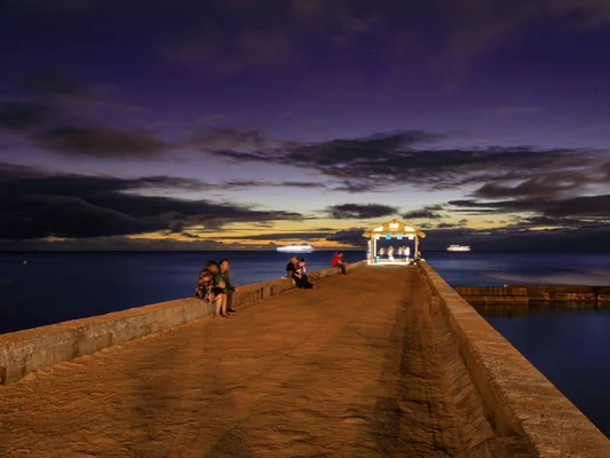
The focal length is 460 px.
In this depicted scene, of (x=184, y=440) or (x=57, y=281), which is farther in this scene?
(x=57, y=281)

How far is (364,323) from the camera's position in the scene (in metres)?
10.1

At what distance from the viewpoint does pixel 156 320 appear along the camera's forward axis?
8.68 meters

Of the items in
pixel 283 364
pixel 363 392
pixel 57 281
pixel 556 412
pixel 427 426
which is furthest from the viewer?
pixel 57 281

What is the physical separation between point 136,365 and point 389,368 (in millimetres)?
3431

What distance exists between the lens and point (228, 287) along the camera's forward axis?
11.4 m

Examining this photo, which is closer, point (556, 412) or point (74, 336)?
point (556, 412)

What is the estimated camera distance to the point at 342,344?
25.3ft

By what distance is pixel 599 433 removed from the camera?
9.56 ft

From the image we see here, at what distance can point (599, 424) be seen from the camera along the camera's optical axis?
46.0 ft

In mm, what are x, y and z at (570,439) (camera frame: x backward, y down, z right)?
(-2819, 1297, 1637)

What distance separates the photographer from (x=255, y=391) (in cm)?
506

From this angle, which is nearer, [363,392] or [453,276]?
[363,392]

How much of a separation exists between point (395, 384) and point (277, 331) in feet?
12.4

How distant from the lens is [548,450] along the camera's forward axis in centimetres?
271

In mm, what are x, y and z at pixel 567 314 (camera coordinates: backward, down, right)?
(-34341, 6427, 19678)

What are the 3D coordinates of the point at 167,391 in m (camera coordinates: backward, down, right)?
(-5.08, 1.79, -1.52)

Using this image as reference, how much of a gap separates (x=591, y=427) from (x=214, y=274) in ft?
29.0

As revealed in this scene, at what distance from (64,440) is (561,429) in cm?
376

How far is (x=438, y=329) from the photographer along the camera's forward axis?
918 cm

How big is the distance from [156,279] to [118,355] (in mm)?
70916

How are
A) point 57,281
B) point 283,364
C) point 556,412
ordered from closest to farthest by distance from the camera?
point 556,412 < point 283,364 < point 57,281

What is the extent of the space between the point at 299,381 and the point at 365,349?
7.15 feet
